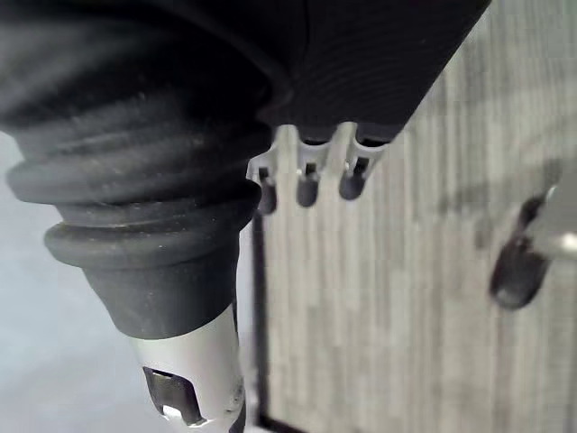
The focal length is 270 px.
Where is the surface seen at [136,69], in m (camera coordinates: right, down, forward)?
(-0.022, -0.024, 0.042)

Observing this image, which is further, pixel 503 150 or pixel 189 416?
pixel 503 150

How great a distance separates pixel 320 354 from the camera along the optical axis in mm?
679

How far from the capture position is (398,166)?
0.541 metres

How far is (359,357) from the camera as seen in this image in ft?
2.056

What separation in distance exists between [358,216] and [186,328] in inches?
22.07

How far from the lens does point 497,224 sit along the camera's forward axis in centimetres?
46.8

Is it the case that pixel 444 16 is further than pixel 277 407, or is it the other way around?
pixel 277 407

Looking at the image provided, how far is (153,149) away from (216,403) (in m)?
0.066

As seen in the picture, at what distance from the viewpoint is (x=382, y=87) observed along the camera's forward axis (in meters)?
0.060

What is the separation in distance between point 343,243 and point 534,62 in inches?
17.05

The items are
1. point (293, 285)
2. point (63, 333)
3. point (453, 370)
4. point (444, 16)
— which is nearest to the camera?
point (444, 16)

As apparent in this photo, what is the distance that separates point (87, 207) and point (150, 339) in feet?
0.101

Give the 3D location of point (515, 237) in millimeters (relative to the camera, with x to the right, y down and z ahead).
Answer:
(388, 17, 455)

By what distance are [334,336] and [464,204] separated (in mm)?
396

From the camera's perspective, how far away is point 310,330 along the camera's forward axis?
685 mm

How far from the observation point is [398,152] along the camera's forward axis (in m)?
0.538

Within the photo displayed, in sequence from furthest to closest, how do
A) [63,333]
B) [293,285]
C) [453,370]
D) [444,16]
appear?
[293,285], [453,370], [63,333], [444,16]

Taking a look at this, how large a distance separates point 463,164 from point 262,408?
809 millimetres

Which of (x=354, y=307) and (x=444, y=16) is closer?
(x=444, y=16)

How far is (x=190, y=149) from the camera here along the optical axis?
4.8cm

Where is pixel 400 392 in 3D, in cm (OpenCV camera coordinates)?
(25.6, 35.7, 59.1)

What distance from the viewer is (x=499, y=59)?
0.439 m
